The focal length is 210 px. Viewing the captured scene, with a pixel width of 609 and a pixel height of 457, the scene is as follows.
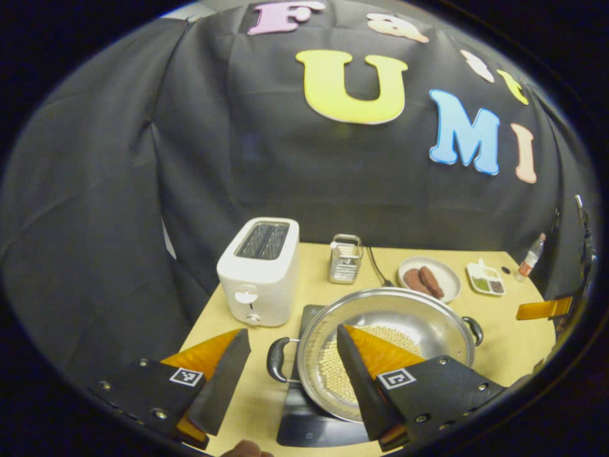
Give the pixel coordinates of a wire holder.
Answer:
[344, 259]

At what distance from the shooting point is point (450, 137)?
482 mm

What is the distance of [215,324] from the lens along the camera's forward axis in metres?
0.36

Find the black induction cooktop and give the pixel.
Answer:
(306, 431)

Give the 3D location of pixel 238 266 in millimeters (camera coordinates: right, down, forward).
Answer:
(-107, 71, 312)

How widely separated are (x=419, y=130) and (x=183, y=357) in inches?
28.74

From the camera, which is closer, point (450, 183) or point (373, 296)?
point (373, 296)

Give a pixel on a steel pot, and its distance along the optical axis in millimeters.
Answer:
(398, 318), 309 millimeters

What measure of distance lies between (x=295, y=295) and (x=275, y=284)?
0.17 meters

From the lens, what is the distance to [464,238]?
0.66 meters

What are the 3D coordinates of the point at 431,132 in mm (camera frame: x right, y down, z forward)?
(405, -348, 484)

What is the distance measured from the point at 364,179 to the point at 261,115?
37.9cm

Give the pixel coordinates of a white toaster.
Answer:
[259, 273]

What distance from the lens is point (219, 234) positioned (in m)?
0.68

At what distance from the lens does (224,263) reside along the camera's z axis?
0.32 meters

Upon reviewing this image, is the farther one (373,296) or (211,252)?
(211,252)

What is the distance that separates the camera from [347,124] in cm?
50.1

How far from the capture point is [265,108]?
486 mm

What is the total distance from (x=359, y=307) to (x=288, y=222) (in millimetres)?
265

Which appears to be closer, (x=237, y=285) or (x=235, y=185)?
(x=237, y=285)

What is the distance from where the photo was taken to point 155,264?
0.54 meters
